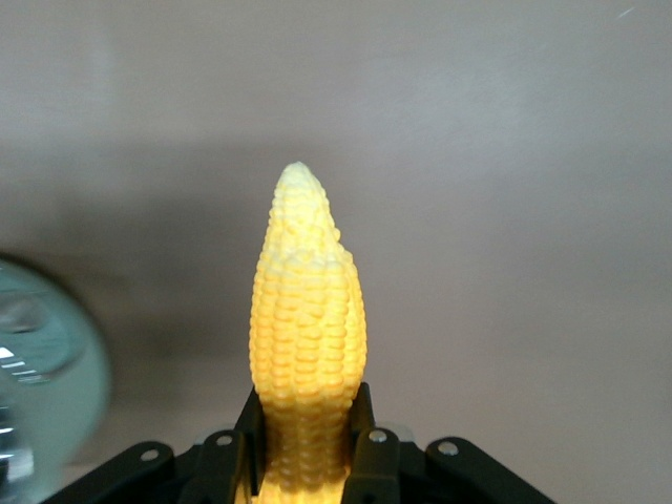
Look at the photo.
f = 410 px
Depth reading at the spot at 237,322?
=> ~16.7 in
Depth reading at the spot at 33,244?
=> ~15.6 in
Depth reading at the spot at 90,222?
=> ~15.4 in
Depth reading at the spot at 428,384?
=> ~17.6 in
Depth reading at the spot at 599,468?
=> ~19.1 in
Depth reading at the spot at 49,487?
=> ~14.5 in
